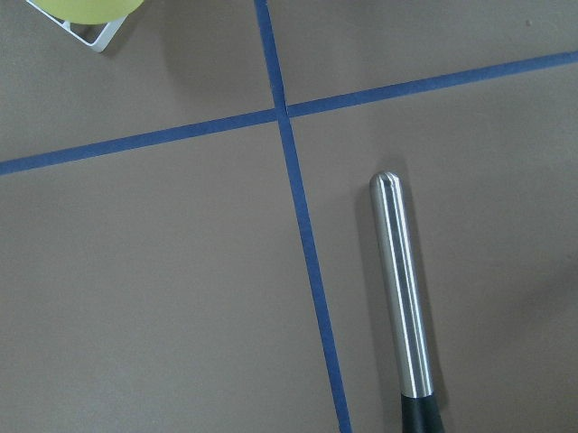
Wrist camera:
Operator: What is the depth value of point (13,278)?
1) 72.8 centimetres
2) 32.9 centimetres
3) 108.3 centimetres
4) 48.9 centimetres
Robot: 2) 32.9 centimetres
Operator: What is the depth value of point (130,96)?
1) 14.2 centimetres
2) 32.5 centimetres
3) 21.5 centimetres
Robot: 2) 32.5 centimetres
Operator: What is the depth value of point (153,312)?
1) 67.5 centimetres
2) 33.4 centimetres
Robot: 2) 33.4 centimetres
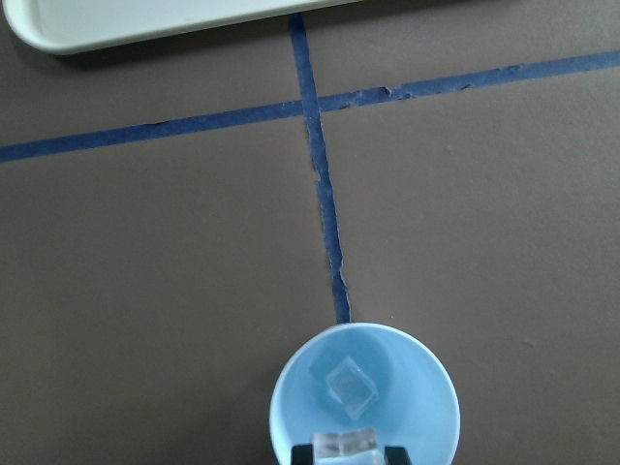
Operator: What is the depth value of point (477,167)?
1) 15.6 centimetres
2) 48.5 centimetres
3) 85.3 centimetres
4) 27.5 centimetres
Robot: 4) 27.5 centimetres
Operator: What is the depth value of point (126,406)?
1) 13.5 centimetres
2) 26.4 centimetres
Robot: 2) 26.4 centimetres
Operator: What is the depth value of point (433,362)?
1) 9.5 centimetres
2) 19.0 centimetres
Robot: 2) 19.0 centimetres
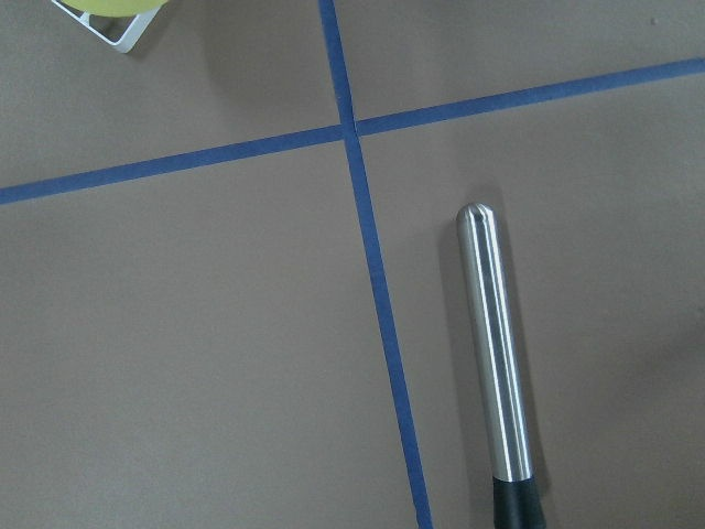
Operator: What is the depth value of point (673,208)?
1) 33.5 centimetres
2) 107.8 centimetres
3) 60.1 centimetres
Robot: 1) 33.5 centimetres
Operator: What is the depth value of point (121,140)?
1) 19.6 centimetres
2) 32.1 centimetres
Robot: 2) 32.1 centimetres
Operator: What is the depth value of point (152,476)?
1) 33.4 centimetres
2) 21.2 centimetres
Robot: 1) 33.4 centimetres
